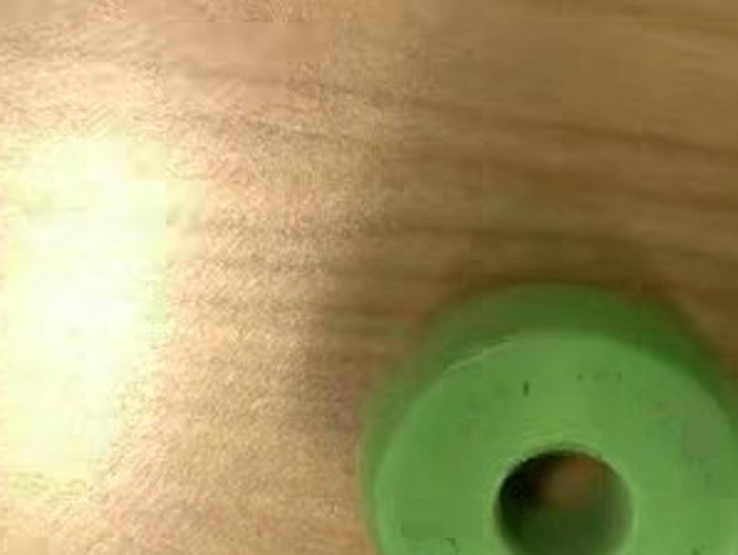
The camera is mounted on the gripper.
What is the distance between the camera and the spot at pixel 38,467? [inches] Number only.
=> 6.0
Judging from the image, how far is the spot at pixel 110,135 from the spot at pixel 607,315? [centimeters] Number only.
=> 7.1
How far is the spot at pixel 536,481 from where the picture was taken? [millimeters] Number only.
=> 132
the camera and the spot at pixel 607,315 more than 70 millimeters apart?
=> Yep.
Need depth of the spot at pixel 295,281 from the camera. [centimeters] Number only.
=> 13.7
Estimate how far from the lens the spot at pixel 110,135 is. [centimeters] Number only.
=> 13.6
